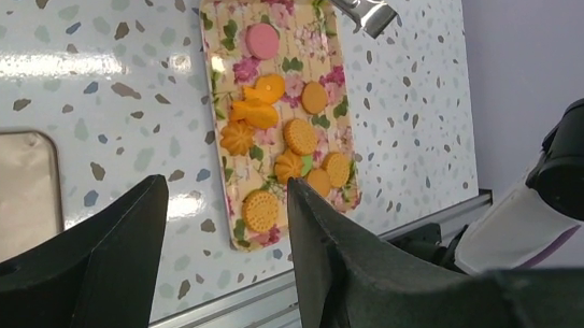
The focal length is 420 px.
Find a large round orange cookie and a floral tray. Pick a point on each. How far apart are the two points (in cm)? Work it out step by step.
Large round orange cookie: at (298, 132), depth: about 51.4 cm
Floral tray: at (310, 56), depth: about 55.8 cm
Offset across the image: about 10.2 cm
Depth offset = 55.8 - 51.4 = 4.4 cm
Straight-line distance = sqrt(offset across the image^2 + depth offset^2) = sqrt(10.2^2 + 4.4^2) = 11.1 cm
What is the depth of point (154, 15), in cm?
43.7
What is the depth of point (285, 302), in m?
0.515
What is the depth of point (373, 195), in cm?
62.5
